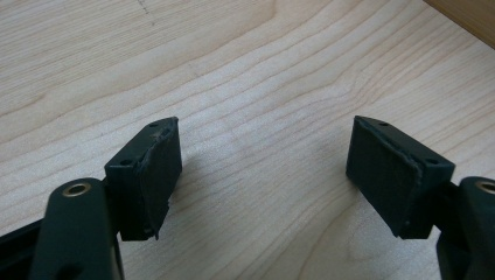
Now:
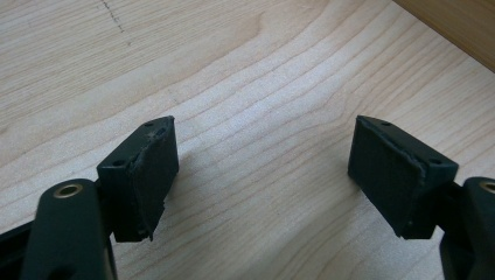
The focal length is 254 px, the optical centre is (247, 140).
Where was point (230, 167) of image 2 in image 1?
[245, 133]
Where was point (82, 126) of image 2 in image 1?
[110, 94]
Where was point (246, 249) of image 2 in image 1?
[258, 204]
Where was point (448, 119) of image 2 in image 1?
[455, 97]
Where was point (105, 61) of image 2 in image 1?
[131, 38]
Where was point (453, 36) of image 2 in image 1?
[463, 20]
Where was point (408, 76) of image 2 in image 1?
[416, 57]
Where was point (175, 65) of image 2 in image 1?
[195, 43]
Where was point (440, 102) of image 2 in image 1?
[448, 81]
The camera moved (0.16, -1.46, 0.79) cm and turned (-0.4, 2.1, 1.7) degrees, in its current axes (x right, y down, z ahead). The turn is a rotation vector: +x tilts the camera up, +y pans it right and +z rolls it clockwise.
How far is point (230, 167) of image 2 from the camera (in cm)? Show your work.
Same point in image 1: (245, 133)
Lens distortion: small
With the camera's turn undone = (245, 133) rotated by (0.4, -2.1, -1.7) degrees = (235, 131)
Parallax in y = 131 − 167 = -36 px
Pixels from centre = 131 − 140 = -9 px
Depth = (focal length × move down − pixels from centre × move ahead) ÷ parallax = (254 × (-1.46) − (-9) × 0.79) ÷ (-36) = (-370.84 − (-7.11)) ÷ (-36) = -363.73 ÷ (-36) = 10.1 cm
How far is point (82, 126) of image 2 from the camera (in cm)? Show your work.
Same point in image 1: (110, 94)
Lens distortion: small
With the camera's turn undone = (110, 94) rotated by (0.4, -2.1, -1.7) degrees = (96, 95)
Parallax in y = 95 − 126 = -31 px
Pixels from centre = 95 − 140 = -45 px
Depth = (focal length × move down − pixels from centre × move ahead) ÷ parallax = (254 × (-1.46) − (-45) × 0.79) ÷ (-31) = (-370.84 − (-35.55)) ÷ (-31) = -335.29 ÷ (-31) = 10.8 cm
